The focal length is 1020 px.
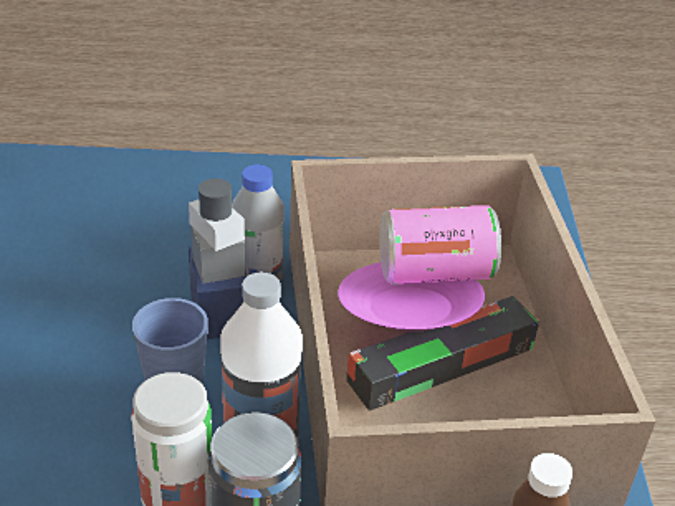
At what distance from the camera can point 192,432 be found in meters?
0.791

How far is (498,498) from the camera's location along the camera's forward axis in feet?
2.811

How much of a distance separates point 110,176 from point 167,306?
379 millimetres

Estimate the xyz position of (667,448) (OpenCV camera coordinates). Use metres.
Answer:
(0.593, 0.353, 1.849)

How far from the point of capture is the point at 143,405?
787 millimetres

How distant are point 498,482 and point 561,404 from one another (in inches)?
6.62

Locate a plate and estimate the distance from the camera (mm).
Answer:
(409, 300), 1038 mm

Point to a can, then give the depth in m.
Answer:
(439, 243), 0.993 m

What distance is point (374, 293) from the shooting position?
1.048 metres

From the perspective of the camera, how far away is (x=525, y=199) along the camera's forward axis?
1.106m

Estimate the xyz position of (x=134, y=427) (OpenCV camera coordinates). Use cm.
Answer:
(-15.9, 13.7, 79.5)

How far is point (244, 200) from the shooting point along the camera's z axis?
1.035 metres

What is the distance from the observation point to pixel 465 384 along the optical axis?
99.7cm

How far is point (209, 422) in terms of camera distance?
2.641ft
